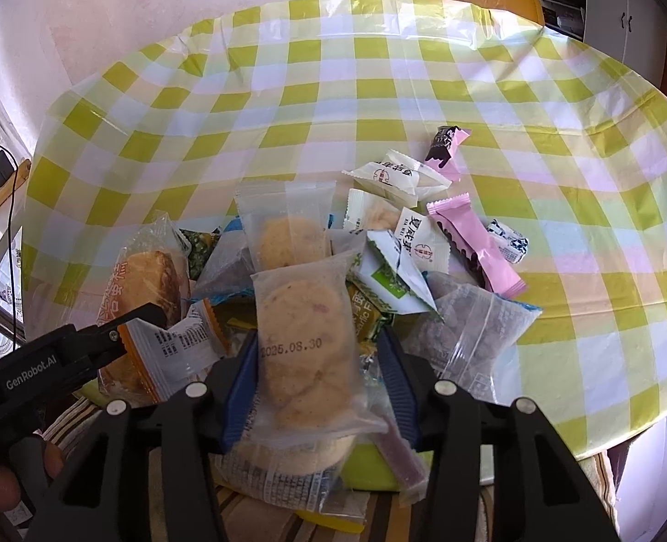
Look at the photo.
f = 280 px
How far does the camera sit from point 284,273? Answer in inches. Reply in plain English.
In this image, the depth of point 284,273 is roughly 4.8 inches.
From where this photo was taken, how far away is point 489,67? Answer in inches. Reply in plain English.
The depth at point 489,67 is 12.7 inches.
Of point 443,310 and point 389,337, which sits deeper in the scene? Reply in plain English.
In this photo, of point 443,310 and point 389,337, the more distant one is point 443,310.
How far from the camera would you say point 233,214 is? Answer in inches. Reply in plain English.
The range from the camera to point 233,214 is 9.5 inches.
Give me the depth of point 197,394. Answer in inches. Reply in plain English.
From where the picture was taken, point 197,394 is about 2.7 inches away.
In three-dimensional space, how far apart are point 233,214 and point 389,337? Answer in inches. Reply in plain English.
The segment joining point 233,214 and point 389,337 has a length of 7.5 inches.
Estimate depth: point 421,278. Answer in inches. Reply in plain English.
Seen from the camera, point 421,278 lies at a depth of 5.2 inches.
